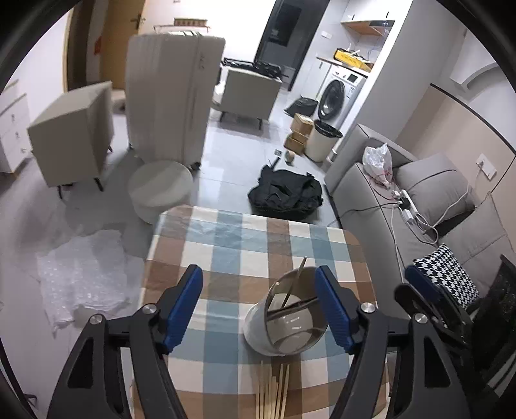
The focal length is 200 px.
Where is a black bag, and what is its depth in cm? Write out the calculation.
Location: (283, 194)
Opposite edges: (253, 188), (322, 201)
Span in the image = √((322 − 253)² + (201 − 188)²) = 70 px
Actual span ≈ 38.0 cm
Depth = focal length × actual span ÷ span in the image = 200 × 38.0 ÷ 70 = 108.6 cm
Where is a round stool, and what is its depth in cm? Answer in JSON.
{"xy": [162, 185], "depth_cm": 70.0}
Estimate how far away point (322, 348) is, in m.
0.345
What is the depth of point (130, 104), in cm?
73.4
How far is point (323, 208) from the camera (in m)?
1.155
